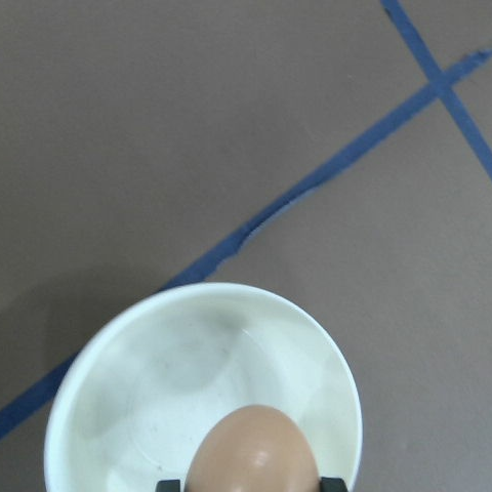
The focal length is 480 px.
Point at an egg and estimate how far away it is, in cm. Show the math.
Position in the image: (255, 451)
Opposite edges: (198, 448), (310, 448)
Size in pixels = 310 - 198 = 112 px
Physical size ~ 3.8 cm
Distance from the camera = focal length * physical size / size in pixels = 480 * 3.8 / 112 = 16.3 cm
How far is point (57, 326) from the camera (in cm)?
20.9
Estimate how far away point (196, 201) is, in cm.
22.5
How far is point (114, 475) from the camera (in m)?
0.206
